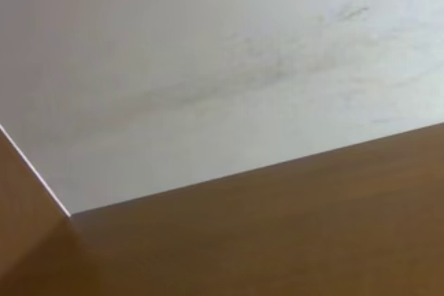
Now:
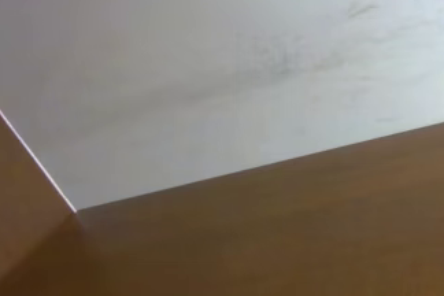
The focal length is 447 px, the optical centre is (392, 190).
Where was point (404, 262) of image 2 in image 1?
[400, 264]
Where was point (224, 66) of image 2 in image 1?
[218, 69]
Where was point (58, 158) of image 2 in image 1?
[52, 161]
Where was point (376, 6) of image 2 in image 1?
[370, 8]
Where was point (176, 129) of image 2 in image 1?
[171, 132]
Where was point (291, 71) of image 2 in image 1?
[286, 74]
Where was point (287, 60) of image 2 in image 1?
[281, 63]
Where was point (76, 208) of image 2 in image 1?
[69, 213]
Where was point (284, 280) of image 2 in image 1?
[280, 282]
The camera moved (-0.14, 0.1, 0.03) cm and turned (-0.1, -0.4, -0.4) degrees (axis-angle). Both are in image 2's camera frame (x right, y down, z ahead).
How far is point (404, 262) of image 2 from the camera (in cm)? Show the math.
In image 1: (400, 264)
Lens distortion: small
Without the rotation = (400, 264) rotated by (0.1, 0.4, 0.4) degrees = (403, 263)
Parallax in x = 403 - 404 = -1 px, too small to triangulate
Estimated depth ≈ 38.6 cm
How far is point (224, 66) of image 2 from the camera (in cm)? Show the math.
In image 1: (218, 69)
Lens distortion: small
Without the rotation = (218, 69) rotated by (0.1, 0.4, 0.4) degrees = (222, 67)
Parallax in x = 222 - 224 = -2 px, too small to triangulate
Estimated depth ≈ 58.3 cm
